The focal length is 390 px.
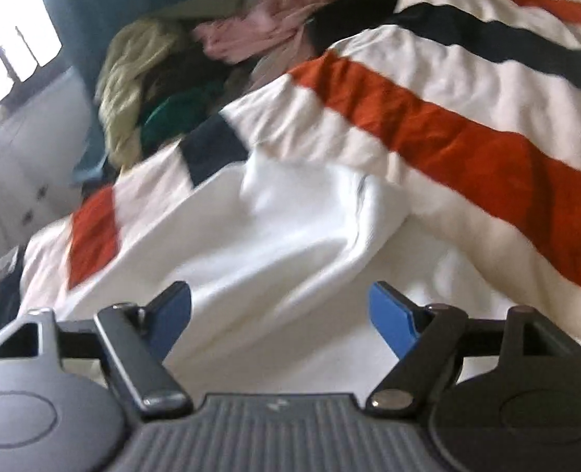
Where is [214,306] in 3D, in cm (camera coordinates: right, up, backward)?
(-5.0, -4.8, -25.3)

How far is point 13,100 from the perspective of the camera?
4.287 ft

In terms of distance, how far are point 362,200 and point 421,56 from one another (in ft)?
1.018

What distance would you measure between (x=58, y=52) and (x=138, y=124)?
0.702 m

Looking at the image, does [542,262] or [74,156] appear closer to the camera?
[542,262]

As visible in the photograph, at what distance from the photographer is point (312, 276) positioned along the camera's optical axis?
0.257m

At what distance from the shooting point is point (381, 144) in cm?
37.3

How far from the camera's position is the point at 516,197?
0.252 metres

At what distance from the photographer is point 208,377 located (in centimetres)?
25.2

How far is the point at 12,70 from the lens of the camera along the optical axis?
128.3 centimetres

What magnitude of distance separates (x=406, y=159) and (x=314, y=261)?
0.154 metres

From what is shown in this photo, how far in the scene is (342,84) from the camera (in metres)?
0.477

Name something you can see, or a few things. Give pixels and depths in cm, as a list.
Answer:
- striped bedspread (509, 165): 27.3 cm
- white garment (274, 233): 33.1 cm

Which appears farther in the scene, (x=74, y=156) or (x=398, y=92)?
(x=74, y=156)

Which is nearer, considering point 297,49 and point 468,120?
point 468,120

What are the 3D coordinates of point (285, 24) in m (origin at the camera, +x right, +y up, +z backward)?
(-0.014, 0.626, -1.036)

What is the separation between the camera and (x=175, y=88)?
3.600 ft

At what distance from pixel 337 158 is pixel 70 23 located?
136.0cm
